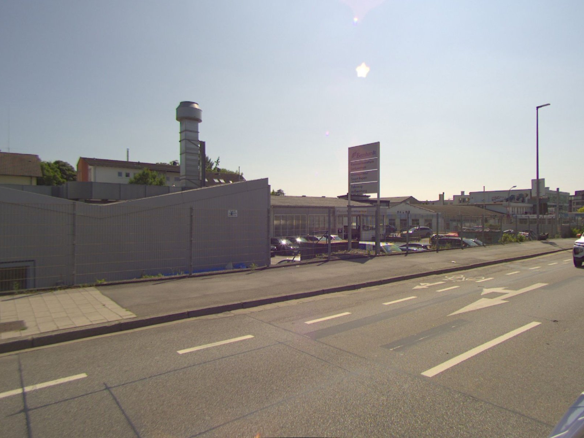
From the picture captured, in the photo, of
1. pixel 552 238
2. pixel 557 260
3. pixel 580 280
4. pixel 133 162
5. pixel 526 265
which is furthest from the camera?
pixel 133 162

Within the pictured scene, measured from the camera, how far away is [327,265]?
11.1m

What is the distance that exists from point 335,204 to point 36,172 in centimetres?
4621

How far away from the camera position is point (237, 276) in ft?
30.0

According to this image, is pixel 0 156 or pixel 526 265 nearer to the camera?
pixel 526 265

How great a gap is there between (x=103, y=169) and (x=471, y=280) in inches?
2609

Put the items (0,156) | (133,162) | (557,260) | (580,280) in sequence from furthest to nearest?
1. (133,162)
2. (0,156)
3. (557,260)
4. (580,280)

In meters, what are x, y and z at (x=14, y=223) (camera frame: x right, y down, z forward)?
(-8.18, 0.14, 10.93)

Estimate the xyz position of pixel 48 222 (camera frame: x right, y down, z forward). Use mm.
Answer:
(-7521, 92, 11454)

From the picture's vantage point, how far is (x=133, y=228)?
42.6 feet

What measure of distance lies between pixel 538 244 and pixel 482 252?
8.02m

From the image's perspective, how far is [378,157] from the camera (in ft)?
48.2

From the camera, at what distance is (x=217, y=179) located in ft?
257

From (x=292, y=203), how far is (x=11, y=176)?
43182mm

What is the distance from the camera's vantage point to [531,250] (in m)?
17.8

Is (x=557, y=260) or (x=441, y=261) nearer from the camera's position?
(x=441, y=261)

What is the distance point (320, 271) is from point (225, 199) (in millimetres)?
6612

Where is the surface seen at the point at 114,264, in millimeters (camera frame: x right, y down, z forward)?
(-6064, 1512, 12621)

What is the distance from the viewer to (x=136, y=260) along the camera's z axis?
13029 mm

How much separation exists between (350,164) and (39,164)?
71.1 metres

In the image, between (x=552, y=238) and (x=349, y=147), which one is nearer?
(x=349, y=147)

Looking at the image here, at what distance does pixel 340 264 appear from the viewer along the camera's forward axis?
441 inches

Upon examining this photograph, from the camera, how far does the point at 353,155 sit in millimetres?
15726
